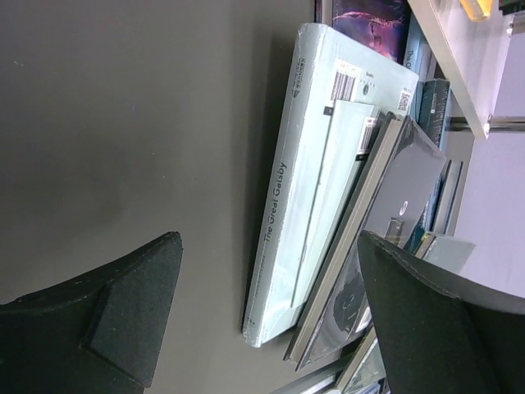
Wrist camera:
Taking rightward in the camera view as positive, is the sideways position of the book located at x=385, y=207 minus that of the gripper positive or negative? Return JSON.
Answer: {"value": "positive"}
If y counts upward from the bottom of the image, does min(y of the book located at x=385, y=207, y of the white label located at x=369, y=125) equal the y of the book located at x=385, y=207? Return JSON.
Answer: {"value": "yes"}
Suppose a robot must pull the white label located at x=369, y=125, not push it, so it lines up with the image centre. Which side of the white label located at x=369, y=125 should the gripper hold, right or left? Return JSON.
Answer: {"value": "left"}
